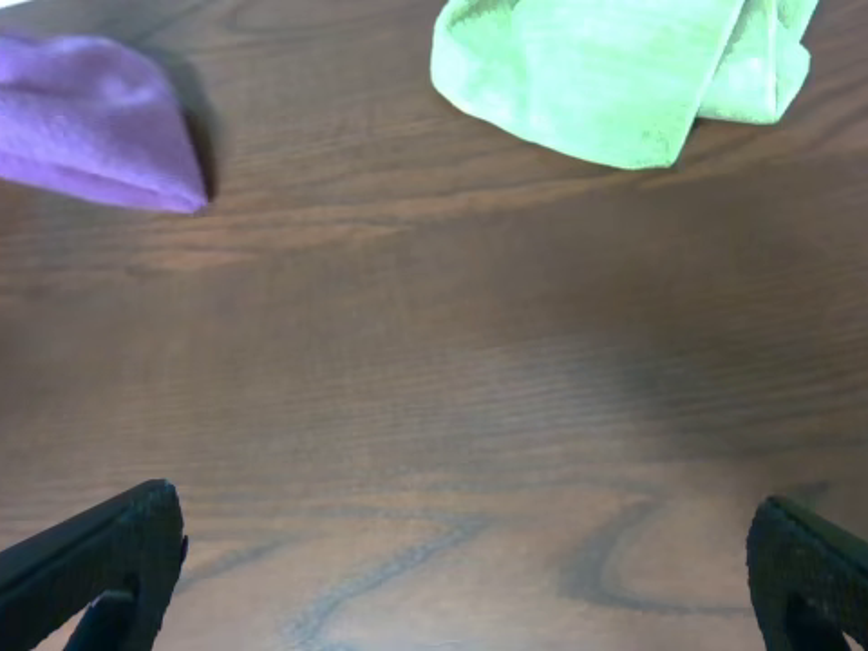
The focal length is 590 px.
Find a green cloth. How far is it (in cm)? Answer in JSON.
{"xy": [595, 75], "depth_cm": 36.0}
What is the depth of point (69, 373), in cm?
37.7
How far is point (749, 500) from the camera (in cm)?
27.2
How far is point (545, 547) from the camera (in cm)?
28.1
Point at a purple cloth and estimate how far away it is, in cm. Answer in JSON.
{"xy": [53, 116], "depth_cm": 34.7}
